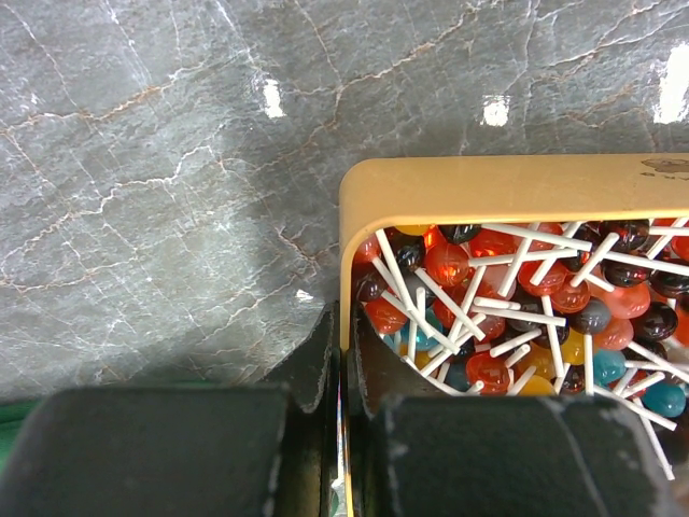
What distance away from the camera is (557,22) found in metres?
0.115

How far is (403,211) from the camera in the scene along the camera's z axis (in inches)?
3.89

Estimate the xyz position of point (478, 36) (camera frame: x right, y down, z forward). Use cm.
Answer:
(3.5, -6.2, 11.6)

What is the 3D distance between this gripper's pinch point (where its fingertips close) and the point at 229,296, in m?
0.042

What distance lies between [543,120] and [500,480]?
0.123m

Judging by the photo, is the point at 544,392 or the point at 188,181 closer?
the point at 188,181

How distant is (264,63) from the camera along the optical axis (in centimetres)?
11.7

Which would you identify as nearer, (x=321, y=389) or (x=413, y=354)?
(x=321, y=389)

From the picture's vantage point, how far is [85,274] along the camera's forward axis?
0.475 ft

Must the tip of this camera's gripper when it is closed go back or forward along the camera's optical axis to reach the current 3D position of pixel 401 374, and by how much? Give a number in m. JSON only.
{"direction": "back", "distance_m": 0.065}

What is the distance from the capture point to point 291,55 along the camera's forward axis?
11.6cm

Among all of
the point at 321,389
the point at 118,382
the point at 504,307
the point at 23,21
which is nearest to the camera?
the point at 321,389

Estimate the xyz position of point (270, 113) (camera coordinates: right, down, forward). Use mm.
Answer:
(-23, -43, 123)

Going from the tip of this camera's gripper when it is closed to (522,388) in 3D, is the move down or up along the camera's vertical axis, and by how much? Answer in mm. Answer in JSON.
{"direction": "down", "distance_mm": 28}

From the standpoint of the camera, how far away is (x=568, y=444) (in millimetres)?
31

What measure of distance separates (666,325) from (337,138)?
13.2 centimetres

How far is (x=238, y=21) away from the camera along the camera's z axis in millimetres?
112

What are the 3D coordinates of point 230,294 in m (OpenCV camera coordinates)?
(-0.043, 0.012, 0.151)

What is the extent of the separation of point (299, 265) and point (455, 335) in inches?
2.32

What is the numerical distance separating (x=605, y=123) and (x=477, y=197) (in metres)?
0.058

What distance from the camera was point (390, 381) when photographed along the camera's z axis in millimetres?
80

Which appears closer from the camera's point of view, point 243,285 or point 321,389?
point 321,389

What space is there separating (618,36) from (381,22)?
6.7 centimetres

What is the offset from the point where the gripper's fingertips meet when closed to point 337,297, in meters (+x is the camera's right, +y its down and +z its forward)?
(-0.003, -0.005, 0.004)

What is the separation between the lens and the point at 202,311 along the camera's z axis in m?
0.154

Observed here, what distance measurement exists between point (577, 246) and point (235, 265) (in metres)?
0.111

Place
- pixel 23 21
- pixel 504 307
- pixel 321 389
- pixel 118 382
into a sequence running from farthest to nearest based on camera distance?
pixel 118 382 > pixel 504 307 > pixel 23 21 > pixel 321 389
